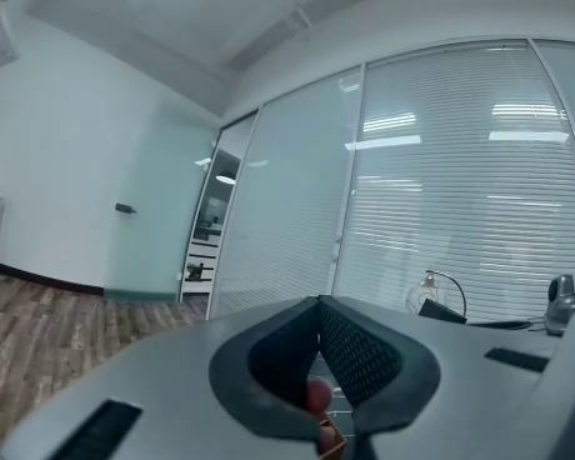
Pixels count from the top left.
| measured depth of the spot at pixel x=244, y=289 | 137.8 cm. |
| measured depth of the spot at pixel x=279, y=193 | 127.0 cm. |
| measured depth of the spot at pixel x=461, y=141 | 55.1 cm. |
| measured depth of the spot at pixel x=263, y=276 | 125.7 cm. |
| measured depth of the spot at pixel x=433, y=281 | 48.8 cm. |
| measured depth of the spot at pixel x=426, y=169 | 66.0 cm. |
